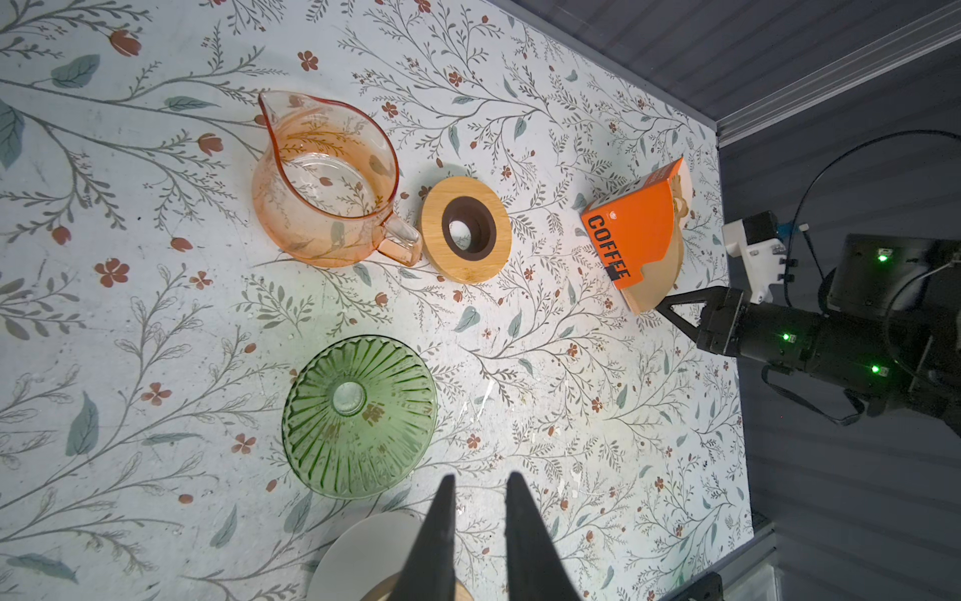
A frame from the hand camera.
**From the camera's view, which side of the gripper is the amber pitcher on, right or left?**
left

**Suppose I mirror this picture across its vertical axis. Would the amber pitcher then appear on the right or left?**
right

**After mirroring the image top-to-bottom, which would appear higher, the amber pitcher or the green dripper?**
the green dripper

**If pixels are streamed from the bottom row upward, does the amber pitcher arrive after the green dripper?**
yes

